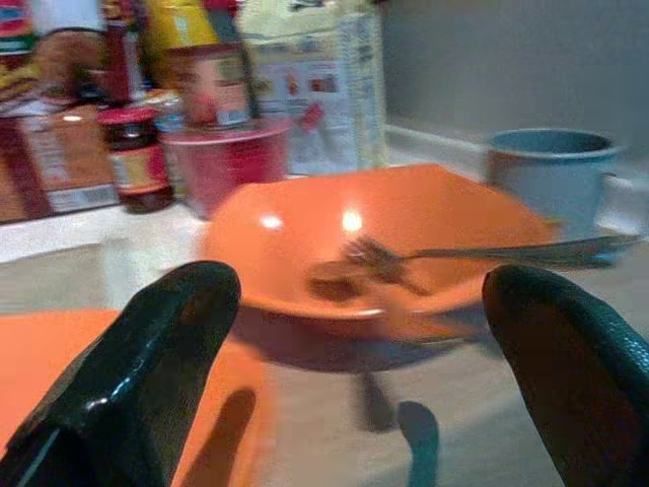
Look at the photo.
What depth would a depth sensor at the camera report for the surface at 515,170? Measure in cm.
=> about 25.8 cm
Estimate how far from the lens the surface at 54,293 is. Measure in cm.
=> about 29.9 cm
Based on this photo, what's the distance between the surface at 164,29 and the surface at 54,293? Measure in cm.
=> about 30.6 cm
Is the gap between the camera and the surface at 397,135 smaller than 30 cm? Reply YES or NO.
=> NO
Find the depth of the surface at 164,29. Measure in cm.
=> about 44.4 cm
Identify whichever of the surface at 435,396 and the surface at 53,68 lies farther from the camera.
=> the surface at 53,68
